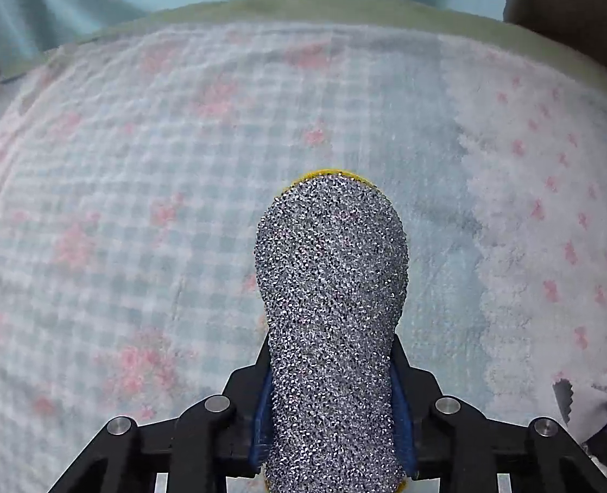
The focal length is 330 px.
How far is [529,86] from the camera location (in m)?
0.252

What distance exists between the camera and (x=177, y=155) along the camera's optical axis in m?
0.224

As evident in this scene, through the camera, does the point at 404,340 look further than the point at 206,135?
No

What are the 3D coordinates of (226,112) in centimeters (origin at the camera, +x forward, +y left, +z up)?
(23.9, 6.0, 10.3)

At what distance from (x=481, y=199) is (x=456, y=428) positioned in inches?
6.87

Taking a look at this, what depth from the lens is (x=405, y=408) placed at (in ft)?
0.260

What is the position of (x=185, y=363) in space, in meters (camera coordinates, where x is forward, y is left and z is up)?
(0.164, 0.064, -0.062)

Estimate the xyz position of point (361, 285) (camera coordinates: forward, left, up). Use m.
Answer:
(0.092, -0.016, -0.011)

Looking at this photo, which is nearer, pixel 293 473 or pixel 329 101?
pixel 293 473

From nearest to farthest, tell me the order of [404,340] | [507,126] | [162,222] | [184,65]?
[404,340] < [162,222] < [507,126] < [184,65]

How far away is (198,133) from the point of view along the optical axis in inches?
9.11

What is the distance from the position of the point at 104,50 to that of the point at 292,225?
394mm

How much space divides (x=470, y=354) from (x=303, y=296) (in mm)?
122

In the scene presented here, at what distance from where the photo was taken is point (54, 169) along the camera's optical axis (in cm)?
23.1

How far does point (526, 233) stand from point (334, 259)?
0.553 feet

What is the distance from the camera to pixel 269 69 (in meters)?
0.258

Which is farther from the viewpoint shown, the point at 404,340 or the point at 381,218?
the point at 404,340

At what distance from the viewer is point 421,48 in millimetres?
271

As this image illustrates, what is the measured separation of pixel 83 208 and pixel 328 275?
0.212 m

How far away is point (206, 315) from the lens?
6.90 inches

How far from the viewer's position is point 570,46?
323mm

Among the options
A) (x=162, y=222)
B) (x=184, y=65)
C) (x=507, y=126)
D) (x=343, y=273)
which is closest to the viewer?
(x=343, y=273)

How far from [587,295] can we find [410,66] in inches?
9.35
